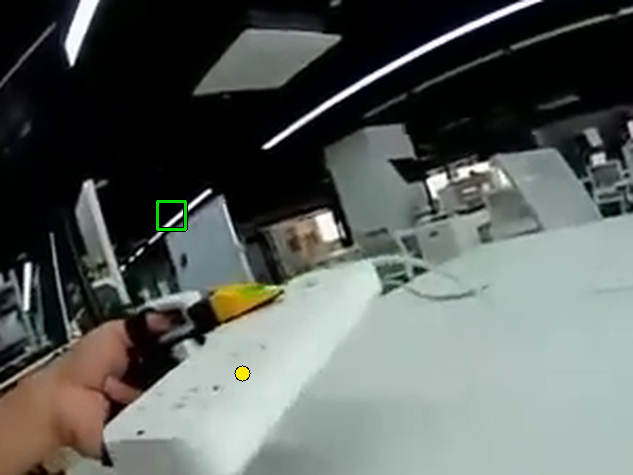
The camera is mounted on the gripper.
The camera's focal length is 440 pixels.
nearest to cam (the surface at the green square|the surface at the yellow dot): the surface at the yellow dot
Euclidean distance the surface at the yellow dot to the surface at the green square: 5.68 meters
